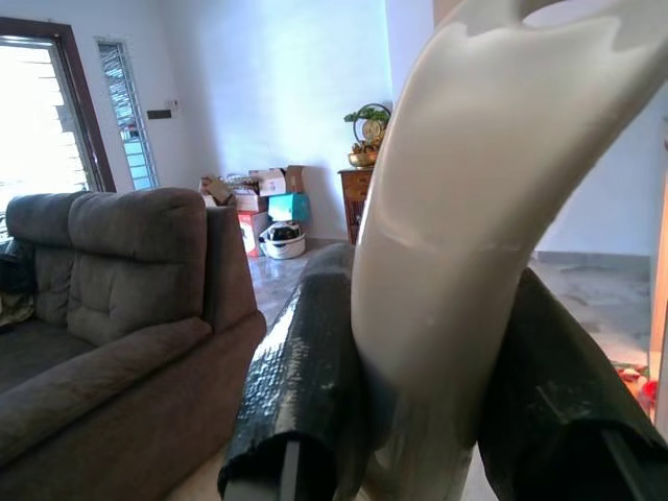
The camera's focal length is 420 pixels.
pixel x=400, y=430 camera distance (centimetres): 6.4
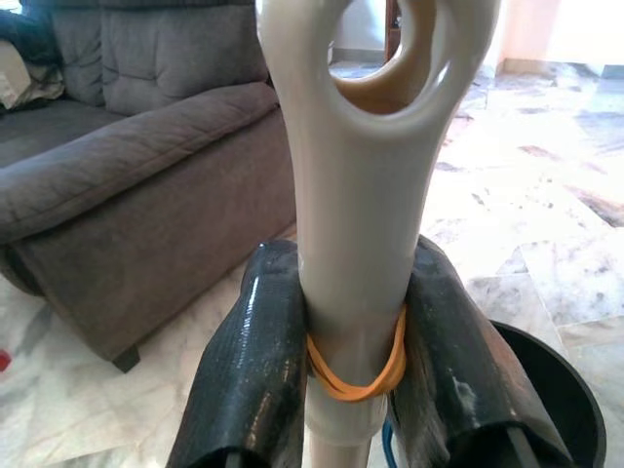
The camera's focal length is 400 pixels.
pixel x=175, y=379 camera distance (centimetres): 97.0
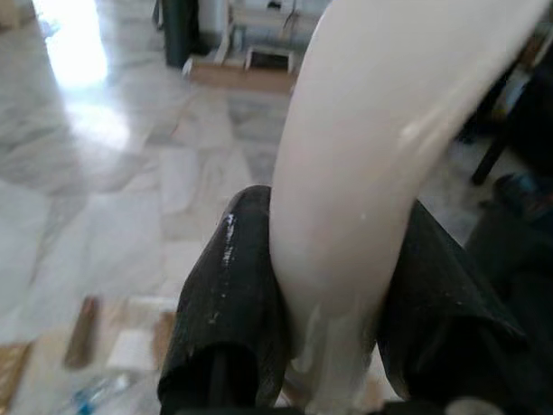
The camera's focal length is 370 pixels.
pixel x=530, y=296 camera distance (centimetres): 81.7
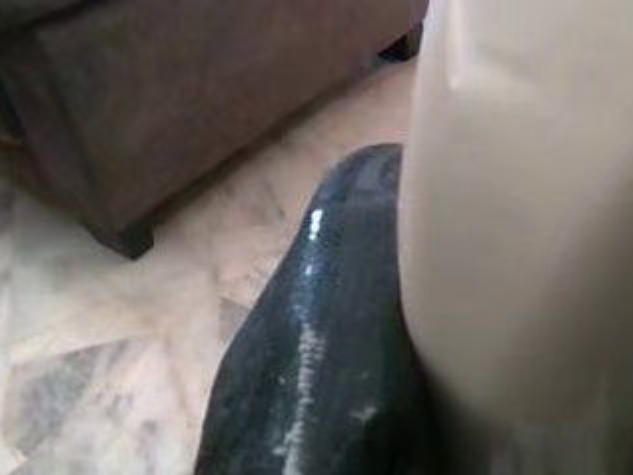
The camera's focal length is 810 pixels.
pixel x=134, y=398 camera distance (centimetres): 122.2
